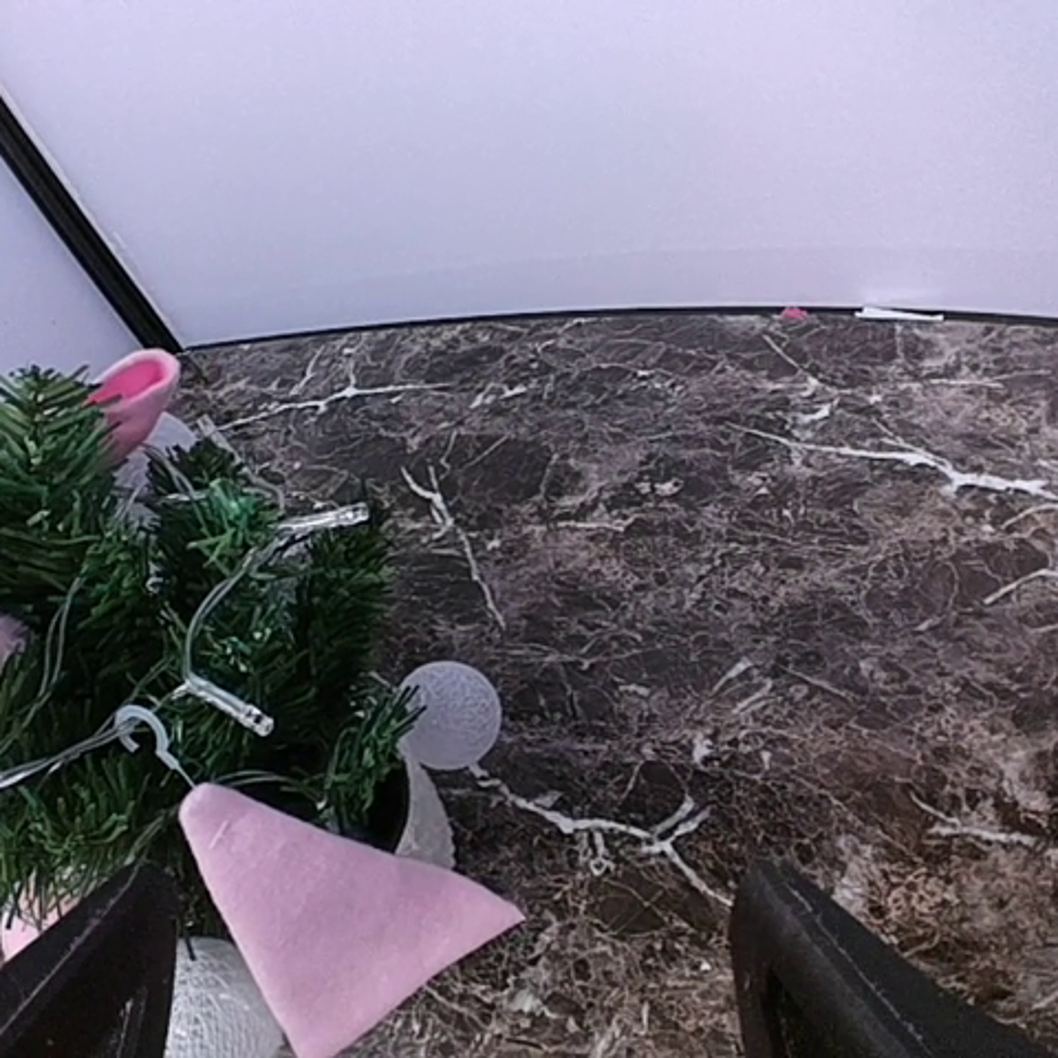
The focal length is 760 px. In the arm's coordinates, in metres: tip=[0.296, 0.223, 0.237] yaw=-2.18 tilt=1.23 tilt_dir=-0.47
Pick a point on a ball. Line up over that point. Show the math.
Ball: at (455, 732)
Where the gripper would land: (661, 1028)
Gap right in the picture: about -0.086 m
Gap up in the picture: about 0.156 m
Picture right, in the arm's axes = (cos(yaw), sin(yaw)) = (cos(-2.18), sin(-2.18)) = (-0.572, -0.820)
Picture up, in the arm's axes = (-sin(yaw), cos(yaw)) = (0.820, -0.572)
Move = gap right * picture right + gap up * picture up = -0.086 * (-0.572, -0.820) + 0.156 * (0.820, -0.572) = (0.177, -0.019) m
Target = tip + move = (0.296, 0.223) + (0.177, -0.019) = (0.473, 0.204) m
Distance to move = sqrt(0.177^2 + (-0.019)^2) = 0.178 m
Lined up to begin with (within 0.02 m)? 0.178 >= 0.02, so no
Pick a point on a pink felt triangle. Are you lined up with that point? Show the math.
Pink felt triangle: at (342, 926)
Where the gripper would land: (661, 1028)
Gap right in the picture: about -0.062 m
Gap up in the picture: about 0.020 m
Picture right, in the arm's axes = (cos(yaw), sin(yaw)) = (cos(-2.18), sin(-2.18)) = (-0.572, -0.820)
Picture up, in the arm's axes = (-sin(yaw), cos(yaw)) = (0.820, -0.572)
Move = gap right * picture right + gap up * picture up = -0.062 * (-0.572, -0.820) + 0.020 * (0.820, -0.572) = (0.052, 0.039) m
Target = tip + move = (0.296, 0.223) + (0.052, 0.039) = (0.348, 0.262) m
Distance to move = sqrt(0.052^2 + 0.039^2) = 0.065 m
Lined up (within 0.02 m)? 0.065 >= 0.02, so no
